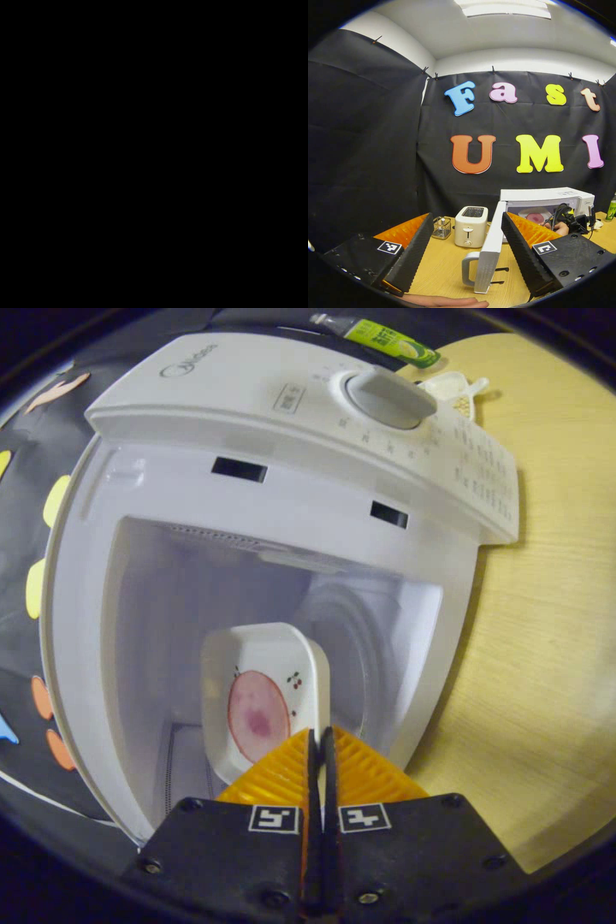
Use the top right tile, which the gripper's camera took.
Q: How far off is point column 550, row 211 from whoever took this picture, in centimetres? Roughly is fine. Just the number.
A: 38
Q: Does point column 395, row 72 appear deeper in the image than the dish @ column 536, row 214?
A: Yes
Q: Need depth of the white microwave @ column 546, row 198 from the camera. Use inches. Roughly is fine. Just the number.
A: 16
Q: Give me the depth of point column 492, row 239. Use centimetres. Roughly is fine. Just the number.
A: 18
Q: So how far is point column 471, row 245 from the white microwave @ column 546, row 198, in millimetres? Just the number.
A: 349
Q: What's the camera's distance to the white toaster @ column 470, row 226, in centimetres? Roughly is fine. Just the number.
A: 41
